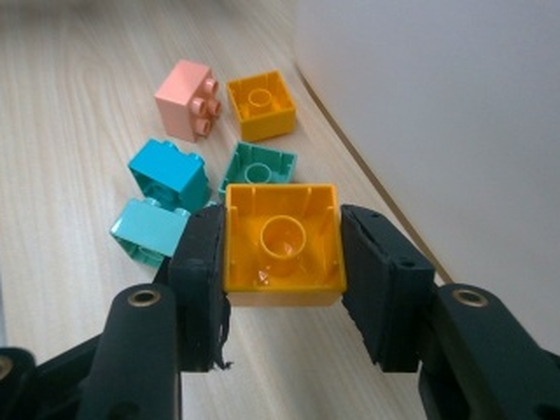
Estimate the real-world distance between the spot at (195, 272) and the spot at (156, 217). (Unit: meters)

0.100

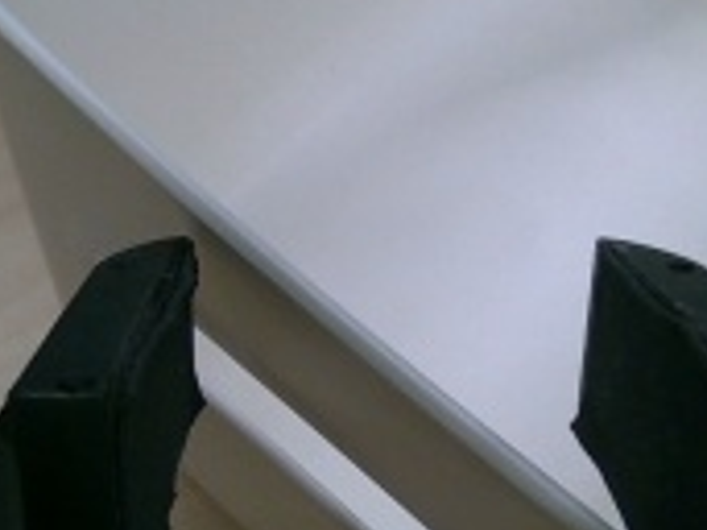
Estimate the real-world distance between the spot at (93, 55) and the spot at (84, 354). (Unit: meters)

0.141

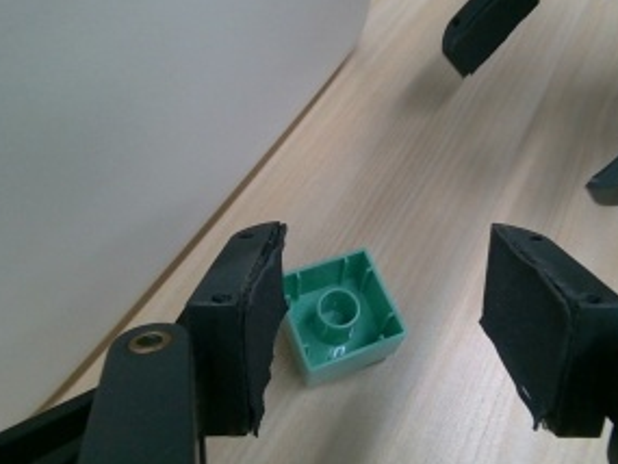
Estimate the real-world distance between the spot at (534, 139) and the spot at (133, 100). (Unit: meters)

0.178

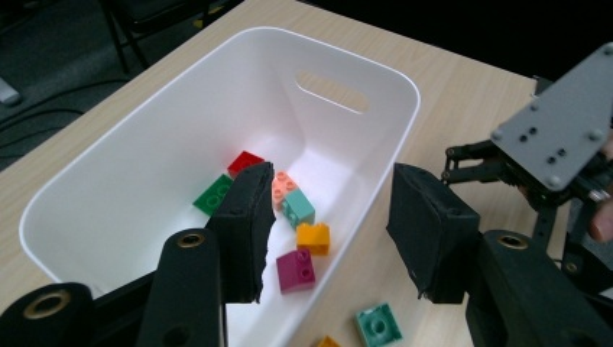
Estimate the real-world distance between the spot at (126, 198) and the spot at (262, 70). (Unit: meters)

0.179

